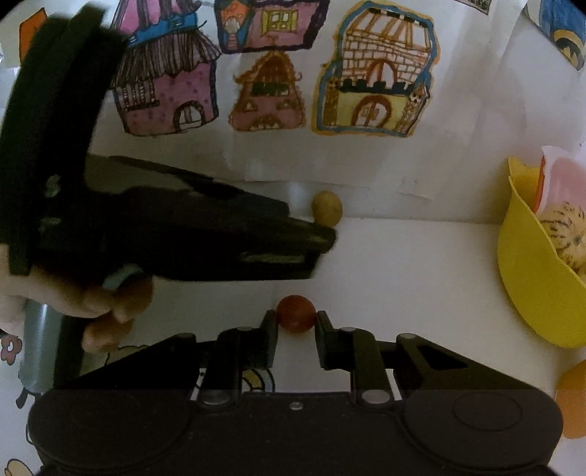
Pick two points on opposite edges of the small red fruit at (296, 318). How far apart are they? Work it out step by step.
Actual size ≈ 2.1 cm
Edges: (296, 294), (296, 334)
Apparent size = 334 - 294 = 40 px
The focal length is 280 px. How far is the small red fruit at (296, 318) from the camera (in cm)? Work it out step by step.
Distance from the camera = focal length × actual size / apparent size = 280 × 2.1 / 40 = 14.7 cm
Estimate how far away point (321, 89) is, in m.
0.149
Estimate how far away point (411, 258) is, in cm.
22.7
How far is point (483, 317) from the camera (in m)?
0.194
